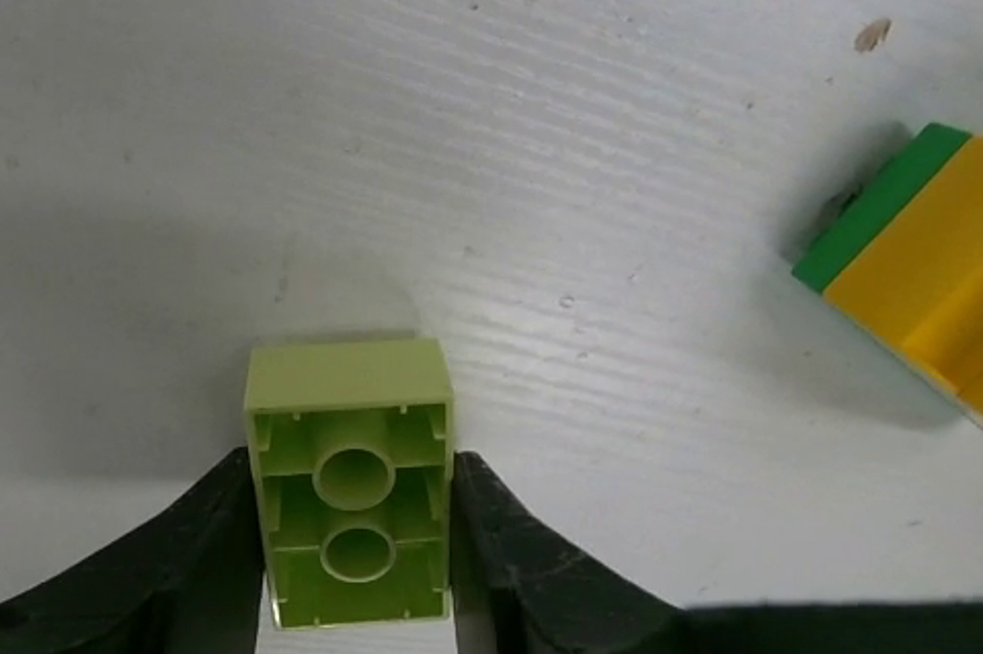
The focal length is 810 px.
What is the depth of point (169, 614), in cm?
8.0
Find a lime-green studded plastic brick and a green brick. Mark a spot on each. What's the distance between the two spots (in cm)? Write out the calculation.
Lime-green studded plastic brick: pixel (347, 419), depth ≈ 12.9 cm
Green brick: pixel (912, 169), depth ≈ 12.8 cm
Offset in the image plane ≈ 9.9 cm
Depth offset = 12.9 - 12.8 = 0.1 cm
Total distance = √(offset in the image plane² + depth offset²) = √(9.9² + 0.1²) = 9.9 cm
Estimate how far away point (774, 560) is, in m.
0.18
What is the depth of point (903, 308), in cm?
12.2
